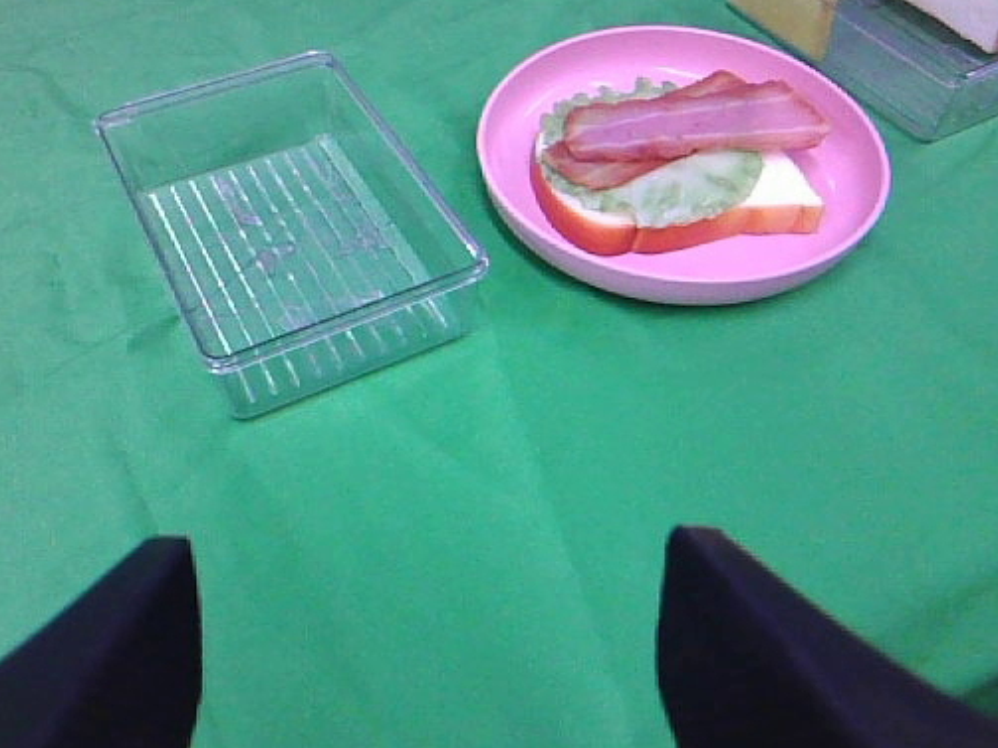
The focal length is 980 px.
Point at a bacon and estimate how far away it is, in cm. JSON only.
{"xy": [760, 118], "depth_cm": 52.1}
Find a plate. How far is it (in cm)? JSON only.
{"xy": [850, 169], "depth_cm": 52.0}
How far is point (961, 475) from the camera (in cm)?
41.8
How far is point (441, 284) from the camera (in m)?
0.426
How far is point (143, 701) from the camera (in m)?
0.099
